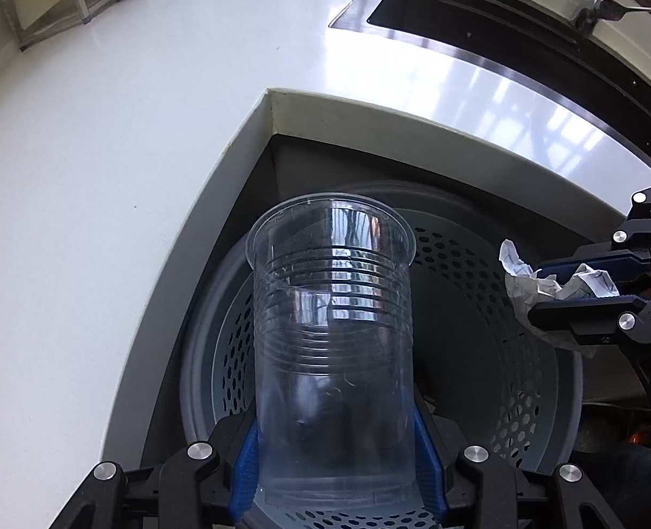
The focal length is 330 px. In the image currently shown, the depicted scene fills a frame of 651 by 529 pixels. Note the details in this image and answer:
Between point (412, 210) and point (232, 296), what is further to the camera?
point (412, 210)

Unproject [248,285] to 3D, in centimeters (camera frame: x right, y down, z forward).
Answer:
(-4.9, 1.3, 20.9)

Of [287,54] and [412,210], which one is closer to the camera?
[287,54]

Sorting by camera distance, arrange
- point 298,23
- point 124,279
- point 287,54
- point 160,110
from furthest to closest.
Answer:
point 298,23 > point 287,54 > point 160,110 > point 124,279

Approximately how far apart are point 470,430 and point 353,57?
0.335 meters

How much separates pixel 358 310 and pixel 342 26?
8.96 inches

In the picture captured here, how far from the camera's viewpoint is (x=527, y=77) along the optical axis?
0.199 m

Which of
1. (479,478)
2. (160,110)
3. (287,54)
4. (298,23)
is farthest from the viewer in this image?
(298,23)

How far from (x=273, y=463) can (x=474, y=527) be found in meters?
0.055

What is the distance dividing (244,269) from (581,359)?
241mm

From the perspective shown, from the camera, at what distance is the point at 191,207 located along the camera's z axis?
0.427 ft

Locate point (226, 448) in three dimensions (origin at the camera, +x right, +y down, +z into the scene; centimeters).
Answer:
(-2.7, 4.8, 7.6)

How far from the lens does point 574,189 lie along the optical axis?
0.151 meters

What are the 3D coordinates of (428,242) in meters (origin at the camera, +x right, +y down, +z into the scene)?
(0.083, -0.019, 0.258)

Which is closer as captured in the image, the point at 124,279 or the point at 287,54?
the point at 124,279

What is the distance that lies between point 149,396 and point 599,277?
0.668 feet

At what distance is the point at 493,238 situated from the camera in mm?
217

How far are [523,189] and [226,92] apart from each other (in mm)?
182

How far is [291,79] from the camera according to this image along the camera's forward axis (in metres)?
0.169

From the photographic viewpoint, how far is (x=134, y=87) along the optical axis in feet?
0.567

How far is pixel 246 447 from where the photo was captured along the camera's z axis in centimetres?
7.7

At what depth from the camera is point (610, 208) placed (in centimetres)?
14.7

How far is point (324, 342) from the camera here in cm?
9.0
